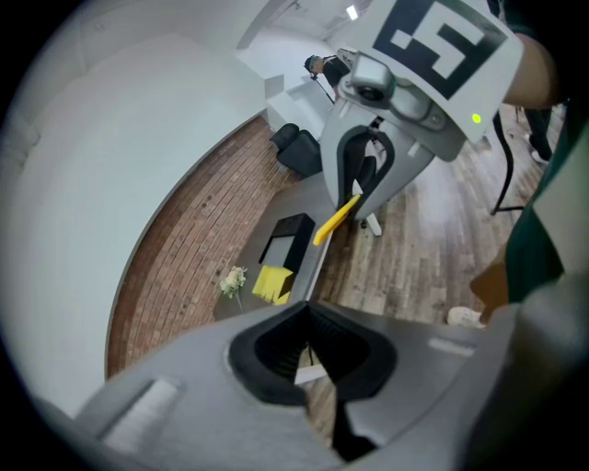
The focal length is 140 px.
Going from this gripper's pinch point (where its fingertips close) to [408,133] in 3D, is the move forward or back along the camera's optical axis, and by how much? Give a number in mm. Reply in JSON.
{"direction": "back", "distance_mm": 35}

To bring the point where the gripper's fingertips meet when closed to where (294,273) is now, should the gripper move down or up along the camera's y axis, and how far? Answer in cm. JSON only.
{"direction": "down", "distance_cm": 10.7}

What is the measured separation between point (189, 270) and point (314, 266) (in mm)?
942

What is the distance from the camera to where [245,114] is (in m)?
0.996

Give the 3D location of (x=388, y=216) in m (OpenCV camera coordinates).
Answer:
(0.867, -0.163, 1.194)

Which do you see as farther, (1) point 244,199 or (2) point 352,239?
(2) point 352,239

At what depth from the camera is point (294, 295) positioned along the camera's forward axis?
1.635 ft

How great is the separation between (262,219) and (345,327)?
1.174 m

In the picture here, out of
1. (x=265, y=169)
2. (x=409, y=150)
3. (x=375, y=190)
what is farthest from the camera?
(x=265, y=169)

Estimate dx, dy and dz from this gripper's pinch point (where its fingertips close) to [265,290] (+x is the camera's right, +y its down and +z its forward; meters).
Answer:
(-0.163, 0.215, 0.512)

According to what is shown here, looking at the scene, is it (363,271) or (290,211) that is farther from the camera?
(363,271)

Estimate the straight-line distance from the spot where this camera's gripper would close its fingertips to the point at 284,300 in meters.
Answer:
0.434

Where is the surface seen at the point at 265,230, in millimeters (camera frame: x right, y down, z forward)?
(-242, -24, 1008)

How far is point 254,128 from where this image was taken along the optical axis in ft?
3.939

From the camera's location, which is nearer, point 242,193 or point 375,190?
point 375,190

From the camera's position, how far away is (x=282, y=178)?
1.406 meters

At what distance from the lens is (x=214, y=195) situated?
0.993 m

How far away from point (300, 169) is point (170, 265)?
4.330ft

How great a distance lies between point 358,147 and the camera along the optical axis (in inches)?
5.13

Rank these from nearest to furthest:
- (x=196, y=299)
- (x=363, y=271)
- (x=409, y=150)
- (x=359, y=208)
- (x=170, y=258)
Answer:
(x=409, y=150)
(x=359, y=208)
(x=170, y=258)
(x=196, y=299)
(x=363, y=271)

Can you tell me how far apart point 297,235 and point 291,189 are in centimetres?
66.6

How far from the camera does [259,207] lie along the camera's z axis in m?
1.248

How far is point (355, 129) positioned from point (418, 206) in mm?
1388

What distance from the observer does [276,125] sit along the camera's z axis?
130.5 centimetres

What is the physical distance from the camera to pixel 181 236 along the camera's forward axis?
0.832 m

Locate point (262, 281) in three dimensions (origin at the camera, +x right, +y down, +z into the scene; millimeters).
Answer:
(-173, 231, 645)

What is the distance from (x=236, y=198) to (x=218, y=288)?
0.764m
